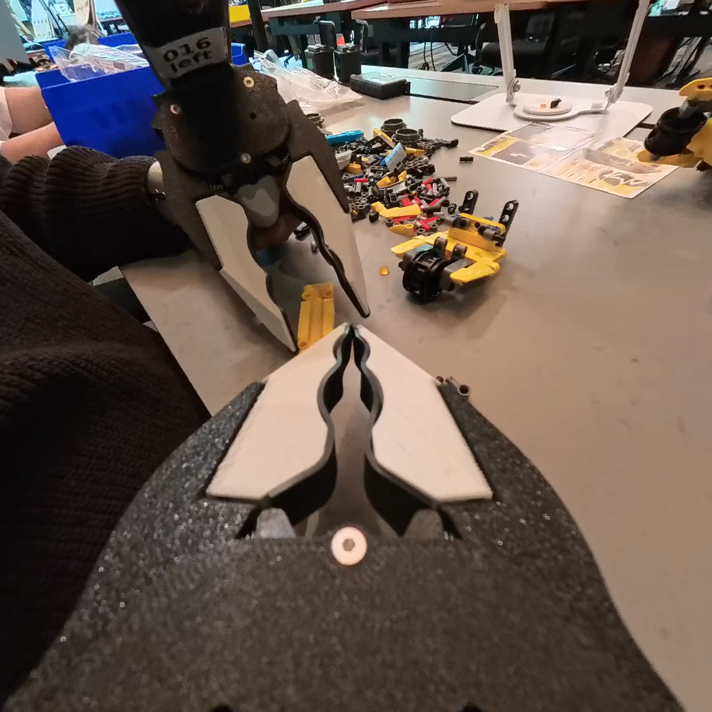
Determine whether the spot at pixel (410, 164) is positioned farther from the camera than the spot at pixel (709, 68). (yes/no)
No.
Determine whether the spot at pixel (707, 269) is located at a distance greater than 40cm from the camera. (yes/no)
No.
Could you figure out which of the spot at pixel (449, 243) and the spot at pixel (704, 362) is farther away?
The spot at pixel (449, 243).
Which has the lower depth value, the spot at pixel (356, 436) or the spot at pixel (343, 525)?
The spot at pixel (343, 525).
Please give distance of the spot at pixel (343, 525) from the spot at pixel (356, 436). Round it.
4cm.
